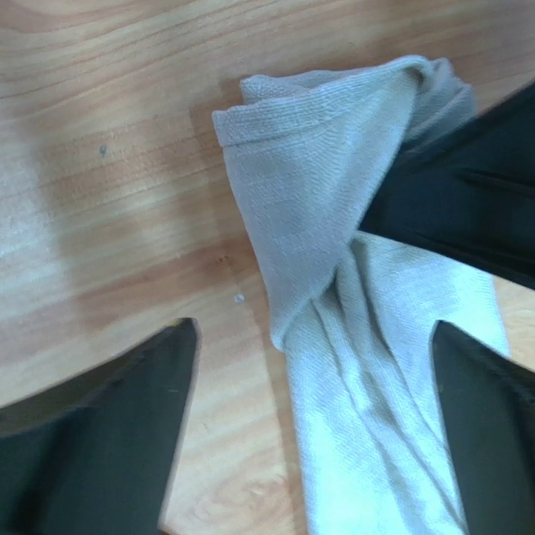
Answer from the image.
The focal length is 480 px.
### How far does the cloth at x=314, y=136 lie from the point of view of this shot?
It's about 13.7 cm away.

### For this frame, decide whether the end effector is aligned with the cloth to within 2 cm.
No

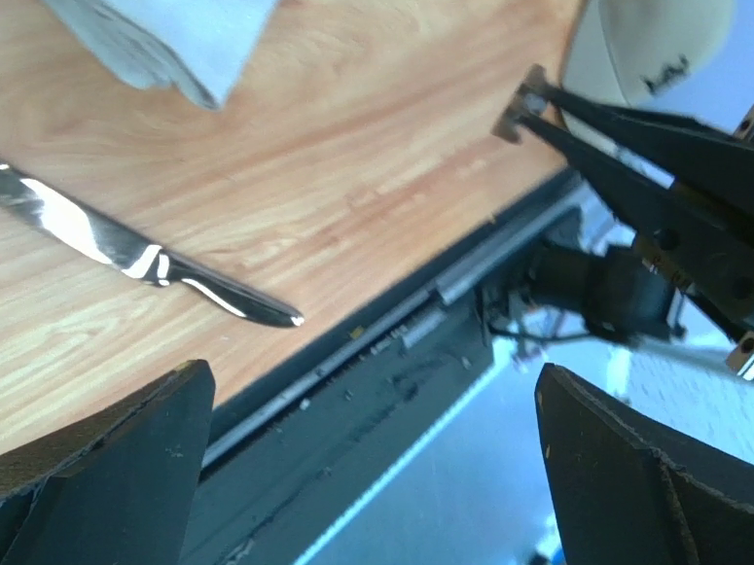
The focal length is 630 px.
### How far does the knife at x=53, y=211 lie from the point of view of this shot?
It's about 26.4 cm away.

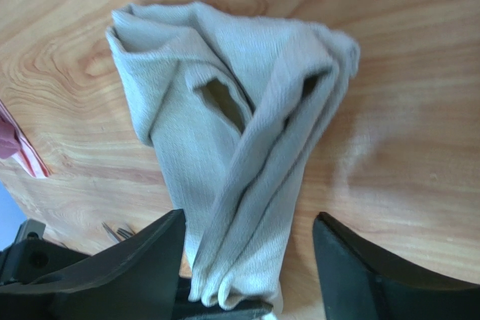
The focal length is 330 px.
### How far does the cloth at x=235, y=79 lie from the point of view of this shot?
It's about 14.9 cm away.

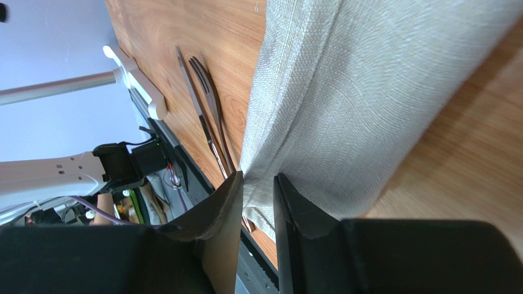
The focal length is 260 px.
### How far does the cloth at x=367, y=61 lie from the point of view of this shot?
It's about 9.9 cm away.

